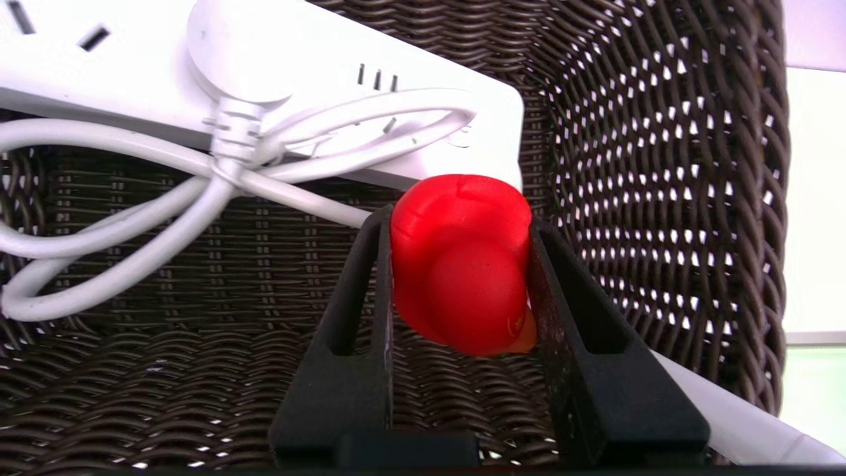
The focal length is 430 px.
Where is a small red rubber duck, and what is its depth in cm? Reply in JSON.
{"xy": [463, 264], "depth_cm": 9.8}
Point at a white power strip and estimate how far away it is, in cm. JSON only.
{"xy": [132, 80], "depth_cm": 11.2}
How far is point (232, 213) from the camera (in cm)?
19.7
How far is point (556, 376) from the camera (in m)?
0.082
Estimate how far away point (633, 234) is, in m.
0.172
